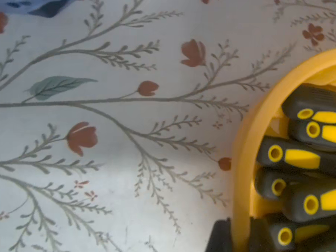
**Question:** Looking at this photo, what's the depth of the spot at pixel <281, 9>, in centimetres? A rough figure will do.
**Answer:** 14 cm.

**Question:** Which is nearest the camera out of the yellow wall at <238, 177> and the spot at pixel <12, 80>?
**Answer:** The yellow wall at <238, 177>.

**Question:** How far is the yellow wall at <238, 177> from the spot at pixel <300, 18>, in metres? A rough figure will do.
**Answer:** 0.11 m.

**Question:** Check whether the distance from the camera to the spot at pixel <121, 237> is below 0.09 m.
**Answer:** No.

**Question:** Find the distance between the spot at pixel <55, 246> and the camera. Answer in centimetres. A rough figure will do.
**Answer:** 15 cm.

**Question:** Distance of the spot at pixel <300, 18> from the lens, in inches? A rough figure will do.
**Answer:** 5 in.

